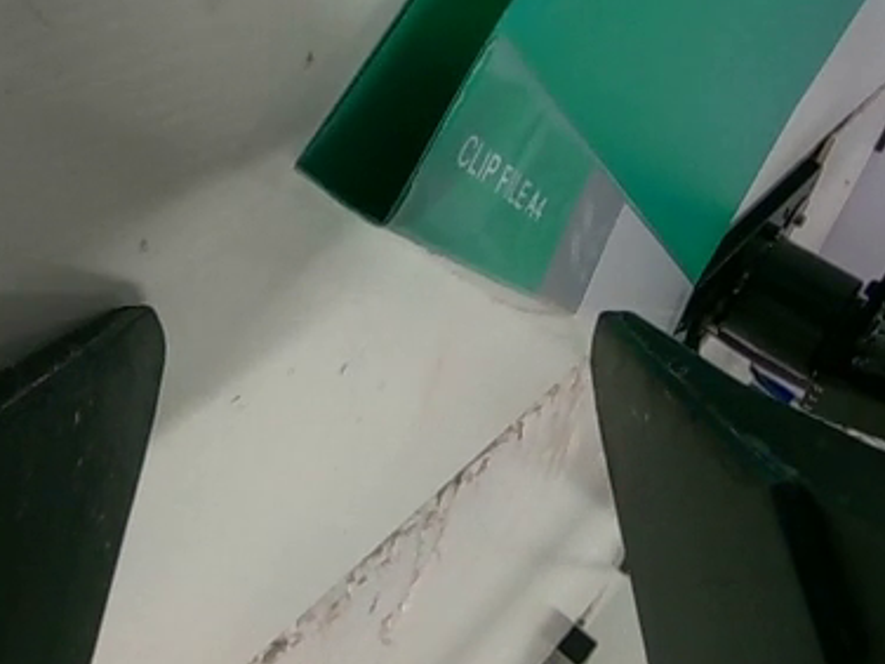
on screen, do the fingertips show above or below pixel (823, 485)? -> above
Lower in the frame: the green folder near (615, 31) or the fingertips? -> the fingertips
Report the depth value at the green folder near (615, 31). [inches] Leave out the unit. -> 8.0
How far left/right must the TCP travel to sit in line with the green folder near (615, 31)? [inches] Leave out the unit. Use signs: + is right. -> 2.0
